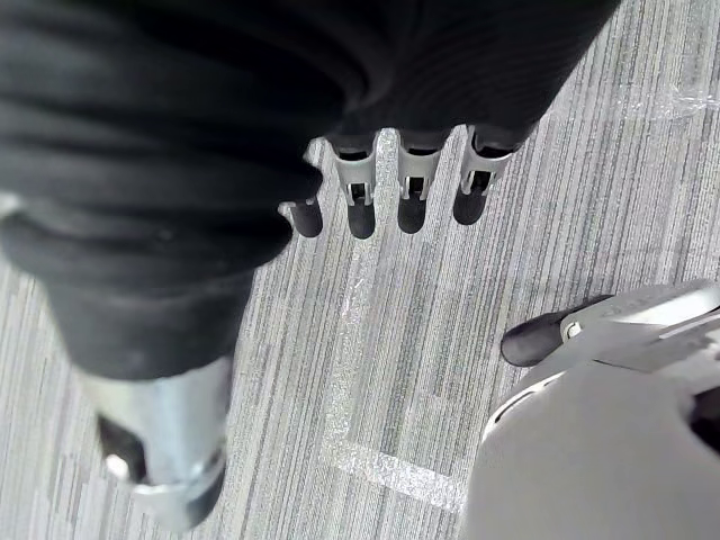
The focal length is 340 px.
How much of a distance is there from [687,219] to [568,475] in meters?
0.532

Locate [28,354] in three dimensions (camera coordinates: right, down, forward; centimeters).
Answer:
(-83.9, 18.5, 87.8)

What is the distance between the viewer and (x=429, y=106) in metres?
0.080

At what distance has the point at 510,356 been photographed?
514 millimetres

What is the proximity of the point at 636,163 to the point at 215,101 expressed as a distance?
24.42 inches

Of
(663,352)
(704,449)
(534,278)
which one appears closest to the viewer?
(704,449)

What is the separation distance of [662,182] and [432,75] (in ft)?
1.917

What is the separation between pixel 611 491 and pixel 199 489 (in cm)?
12.6

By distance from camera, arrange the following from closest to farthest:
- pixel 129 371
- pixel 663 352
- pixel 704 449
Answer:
pixel 129 371 → pixel 704 449 → pixel 663 352

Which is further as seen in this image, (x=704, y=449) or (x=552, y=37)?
(x=704, y=449)

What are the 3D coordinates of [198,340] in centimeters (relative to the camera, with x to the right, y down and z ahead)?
(-2.9, 1.1, 6.4)

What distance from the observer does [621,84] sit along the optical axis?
19.31 inches

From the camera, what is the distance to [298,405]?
0.629m

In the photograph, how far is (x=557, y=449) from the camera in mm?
136

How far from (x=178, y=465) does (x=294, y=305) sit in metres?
0.571

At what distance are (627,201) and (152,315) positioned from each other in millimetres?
613

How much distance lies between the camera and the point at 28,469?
34.04 inches

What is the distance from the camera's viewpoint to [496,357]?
20.80 inches

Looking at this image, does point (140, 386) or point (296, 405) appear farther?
point (296, 405)

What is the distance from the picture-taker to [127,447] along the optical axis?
0.214ft

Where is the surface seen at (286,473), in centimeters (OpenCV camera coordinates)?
(-12.3, 35.2, 63.6)

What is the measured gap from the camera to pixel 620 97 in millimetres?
491

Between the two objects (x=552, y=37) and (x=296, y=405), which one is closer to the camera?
(x=552, y=37)
